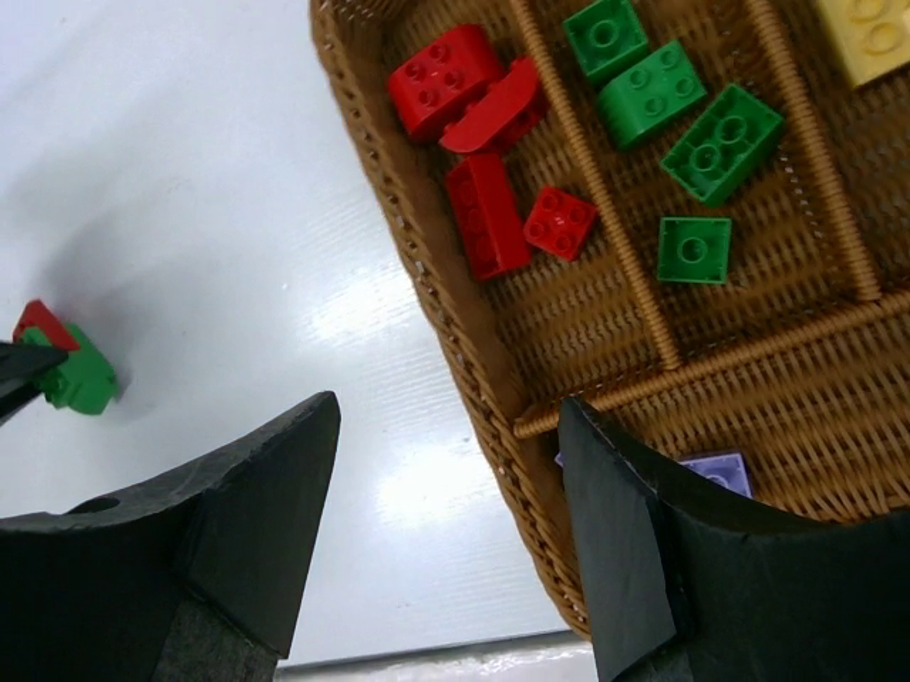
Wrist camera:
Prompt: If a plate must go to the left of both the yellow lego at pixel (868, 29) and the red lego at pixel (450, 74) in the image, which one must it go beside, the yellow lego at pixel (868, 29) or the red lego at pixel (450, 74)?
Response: the red lego

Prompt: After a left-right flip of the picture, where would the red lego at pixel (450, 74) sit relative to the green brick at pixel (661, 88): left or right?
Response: right

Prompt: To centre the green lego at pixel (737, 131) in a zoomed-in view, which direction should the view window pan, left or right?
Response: right

